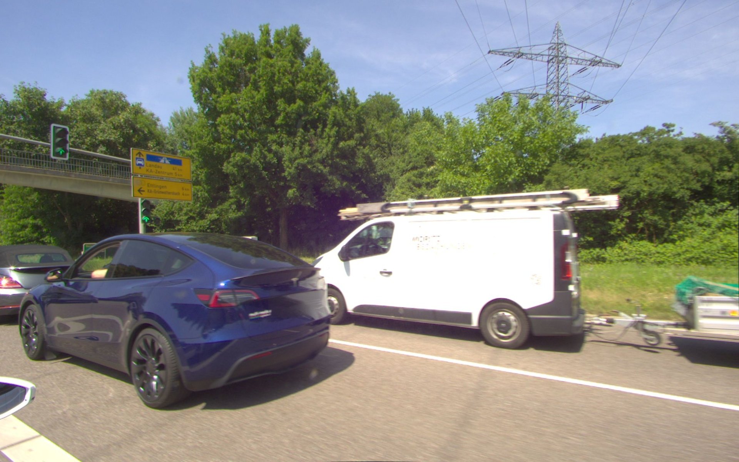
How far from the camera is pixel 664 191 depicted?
46.9 feet

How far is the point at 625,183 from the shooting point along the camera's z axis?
1540cm

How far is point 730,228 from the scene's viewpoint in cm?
1455

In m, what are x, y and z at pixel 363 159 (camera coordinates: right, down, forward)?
(-0.42, -4.50, 22.54)

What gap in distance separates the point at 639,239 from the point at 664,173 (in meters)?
2.64

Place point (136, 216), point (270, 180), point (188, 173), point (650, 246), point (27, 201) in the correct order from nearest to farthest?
1. point (650, 246)
2. point (188, 173)
3. point (270, 180)
4. point (27, 201)
5. point (136, 216)

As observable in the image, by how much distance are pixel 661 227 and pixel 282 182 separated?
18.6 meters

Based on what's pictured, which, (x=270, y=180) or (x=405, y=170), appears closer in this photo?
(x=270, y=180)

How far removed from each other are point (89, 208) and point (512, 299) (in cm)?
3741

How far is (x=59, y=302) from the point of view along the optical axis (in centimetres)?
451

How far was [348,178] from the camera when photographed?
77.7 feet

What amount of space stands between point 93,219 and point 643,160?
4657cm

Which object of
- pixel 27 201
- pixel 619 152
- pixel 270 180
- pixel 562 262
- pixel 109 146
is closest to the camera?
pixel 562 262

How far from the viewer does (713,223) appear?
49.3ft

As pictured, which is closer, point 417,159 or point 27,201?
point 417,159

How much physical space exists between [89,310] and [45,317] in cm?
120

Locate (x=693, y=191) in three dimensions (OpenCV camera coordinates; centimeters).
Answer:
(1414, -198, 1654)

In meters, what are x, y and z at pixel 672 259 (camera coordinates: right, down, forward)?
(11.00, 0.74, 13.75)

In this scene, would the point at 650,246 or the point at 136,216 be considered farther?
the point at 136,216

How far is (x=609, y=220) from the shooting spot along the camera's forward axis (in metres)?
16.0

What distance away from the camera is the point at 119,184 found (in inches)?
1102

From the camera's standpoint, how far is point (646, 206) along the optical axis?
15.2 meters

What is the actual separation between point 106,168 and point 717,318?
1642 inches
